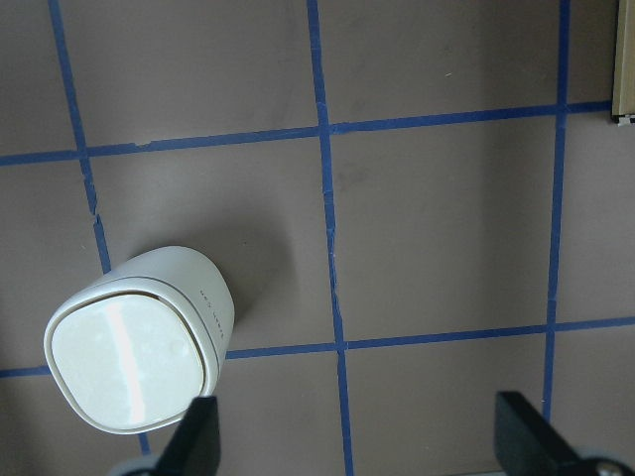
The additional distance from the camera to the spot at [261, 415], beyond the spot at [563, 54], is 10.2 cm.
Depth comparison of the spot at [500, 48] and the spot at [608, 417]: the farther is the spot at [608, 417].
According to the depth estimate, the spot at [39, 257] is 49.0 cm from the camera.
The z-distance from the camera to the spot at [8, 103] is 44.6 cm.
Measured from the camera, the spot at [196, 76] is 44.3 cm away.
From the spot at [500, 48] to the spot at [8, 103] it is 48.1 cm.
